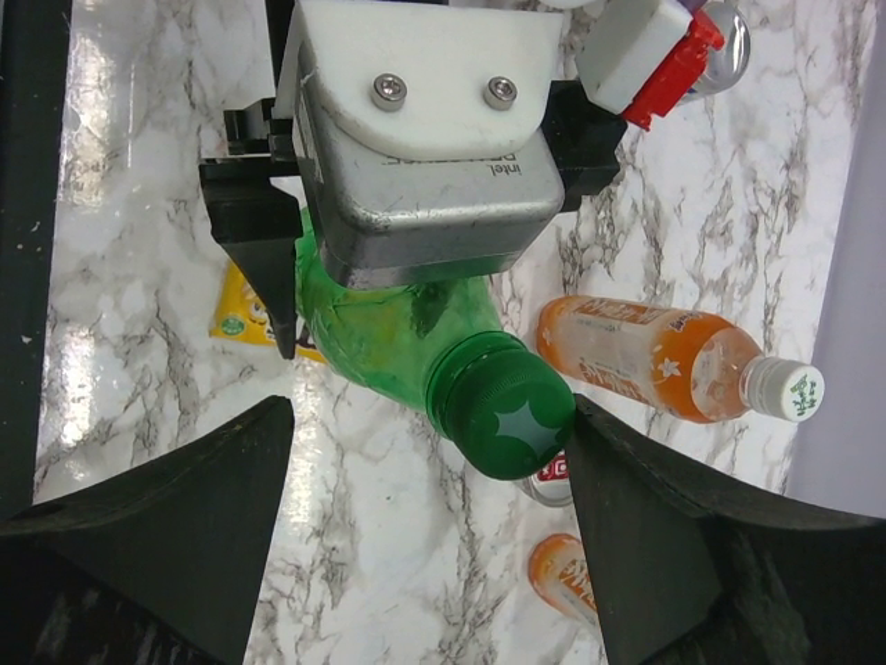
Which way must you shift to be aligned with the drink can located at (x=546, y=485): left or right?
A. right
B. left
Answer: A
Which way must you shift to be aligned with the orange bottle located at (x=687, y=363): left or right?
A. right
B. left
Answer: A
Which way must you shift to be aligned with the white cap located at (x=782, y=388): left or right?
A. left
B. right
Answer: B
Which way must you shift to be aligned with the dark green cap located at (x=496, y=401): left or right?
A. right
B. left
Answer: A
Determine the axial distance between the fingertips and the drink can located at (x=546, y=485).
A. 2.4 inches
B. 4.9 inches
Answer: A
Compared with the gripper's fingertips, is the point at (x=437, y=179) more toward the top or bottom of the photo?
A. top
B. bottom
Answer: A
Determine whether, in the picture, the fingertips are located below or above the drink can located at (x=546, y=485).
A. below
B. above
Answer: B
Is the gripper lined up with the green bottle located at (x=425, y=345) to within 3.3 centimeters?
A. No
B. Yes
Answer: B
